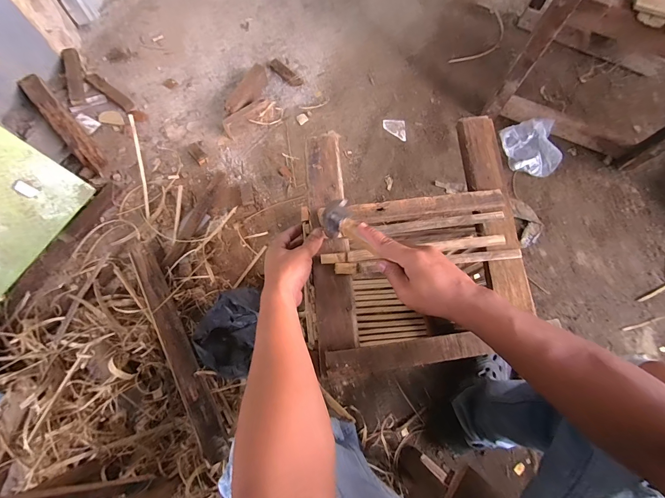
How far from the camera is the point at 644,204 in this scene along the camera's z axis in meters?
0.98

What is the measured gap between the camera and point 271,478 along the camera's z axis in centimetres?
23.3

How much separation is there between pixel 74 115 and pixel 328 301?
3.324 feet

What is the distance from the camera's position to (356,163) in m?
0.95

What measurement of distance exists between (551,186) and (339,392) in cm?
87.1

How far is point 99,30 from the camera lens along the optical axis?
1.05m

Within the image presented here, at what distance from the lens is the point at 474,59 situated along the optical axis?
3.566ft

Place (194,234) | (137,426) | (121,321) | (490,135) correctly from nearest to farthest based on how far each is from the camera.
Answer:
(490,135), (137,426), (121,321), (194,234)

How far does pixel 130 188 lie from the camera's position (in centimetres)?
87.0

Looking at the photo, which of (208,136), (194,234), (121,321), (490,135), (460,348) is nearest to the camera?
(460,348)

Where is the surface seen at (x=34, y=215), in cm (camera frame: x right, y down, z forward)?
(-67.8, -7.6, 71.4)

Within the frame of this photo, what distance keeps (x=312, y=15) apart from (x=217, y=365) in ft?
3.91

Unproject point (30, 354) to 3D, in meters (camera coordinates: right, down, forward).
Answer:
(-0.686, 0.239, 0.713)

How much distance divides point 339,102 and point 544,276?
0.80 meters

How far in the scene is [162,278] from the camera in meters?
0.78

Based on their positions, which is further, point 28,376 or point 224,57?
point 224,57

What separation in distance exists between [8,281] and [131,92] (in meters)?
0.64

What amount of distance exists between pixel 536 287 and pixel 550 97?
0.69 m

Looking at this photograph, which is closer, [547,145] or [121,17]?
[547,145]

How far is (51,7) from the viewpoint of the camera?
2.977 ft

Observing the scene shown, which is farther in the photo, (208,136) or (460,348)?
(208,136)

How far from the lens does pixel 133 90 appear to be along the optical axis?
990 mm

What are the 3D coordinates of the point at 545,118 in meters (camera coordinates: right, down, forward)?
(0.670, -0.412, 0.990)
